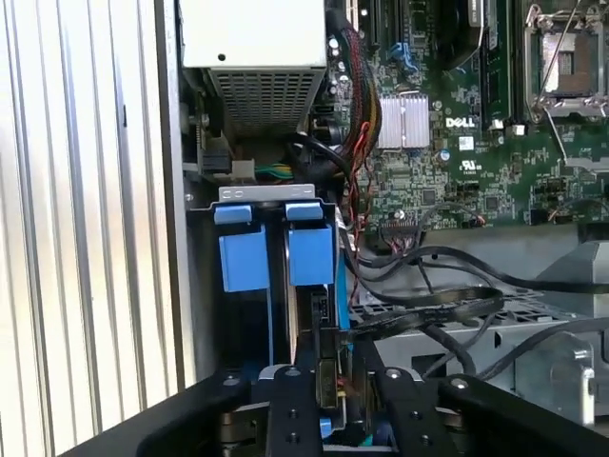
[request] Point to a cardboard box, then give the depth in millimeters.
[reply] No cardboard box visible
[request] distance camera the spot at pixel (x=311, y=309)
[reply] 182 mm
[request] Locate the green motherboard and estimate the distance from the camera (millimeters).
[reply] (x=476, y=124), 327 mm
